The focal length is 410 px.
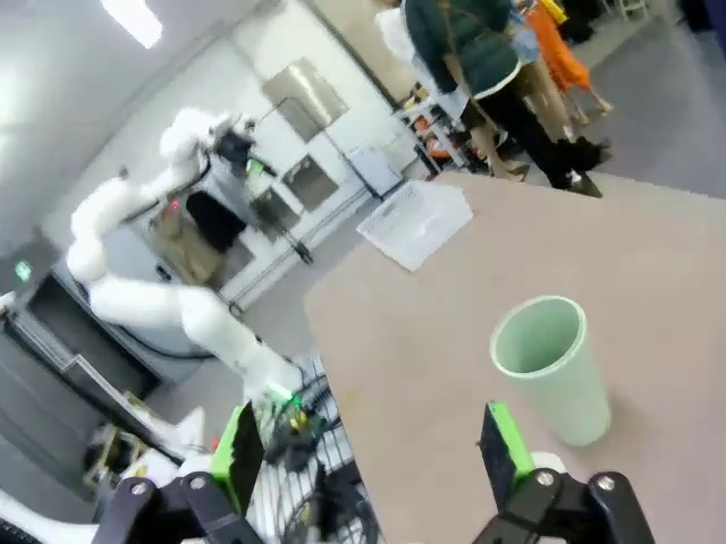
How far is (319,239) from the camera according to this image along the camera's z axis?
4285 millimetres

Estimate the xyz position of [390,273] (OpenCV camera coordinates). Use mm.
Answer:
(60, -33, 954)

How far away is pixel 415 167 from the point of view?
4177 mm

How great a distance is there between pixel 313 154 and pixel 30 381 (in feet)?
11.069

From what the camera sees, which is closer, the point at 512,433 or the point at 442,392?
the point at 512,433

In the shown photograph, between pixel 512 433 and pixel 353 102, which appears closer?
pixel 512 433

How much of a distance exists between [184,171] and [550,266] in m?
0.944

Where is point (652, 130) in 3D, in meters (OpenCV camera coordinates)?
(1.738, -0.949, 1.933)

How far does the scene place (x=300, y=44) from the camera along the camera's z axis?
3.555 metres

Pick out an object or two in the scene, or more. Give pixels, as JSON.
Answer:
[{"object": "mint-green cup", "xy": [549, 367]}]

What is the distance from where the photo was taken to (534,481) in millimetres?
88

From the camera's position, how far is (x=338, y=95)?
3837 mm

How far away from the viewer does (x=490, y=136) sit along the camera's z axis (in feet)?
7.812

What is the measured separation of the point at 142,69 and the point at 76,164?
1.168 meters

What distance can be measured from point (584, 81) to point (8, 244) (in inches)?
204.02

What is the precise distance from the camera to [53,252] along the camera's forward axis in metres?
3.453

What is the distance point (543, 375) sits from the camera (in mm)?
302

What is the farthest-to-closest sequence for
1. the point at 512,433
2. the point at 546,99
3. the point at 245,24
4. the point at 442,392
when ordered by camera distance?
the point at 245,24, the point at 546,99, the point at 442,392, the point at 512,433
